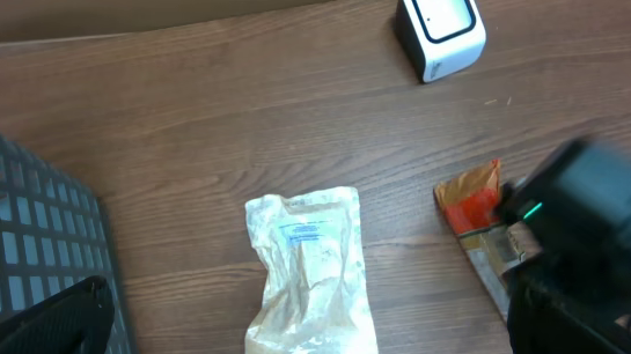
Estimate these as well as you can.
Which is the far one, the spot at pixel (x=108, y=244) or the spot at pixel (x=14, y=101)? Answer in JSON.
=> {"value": "spot at pixel (x=14, y=101)"}
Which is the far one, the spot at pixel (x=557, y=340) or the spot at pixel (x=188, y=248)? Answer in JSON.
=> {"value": "spot at pixel (x=188, y=248)"}
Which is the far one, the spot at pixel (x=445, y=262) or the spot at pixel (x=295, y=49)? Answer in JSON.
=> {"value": "spot at pixel (x=295, y=49)"}
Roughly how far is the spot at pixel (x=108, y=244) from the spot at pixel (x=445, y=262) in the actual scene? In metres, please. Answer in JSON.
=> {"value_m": 0.435}
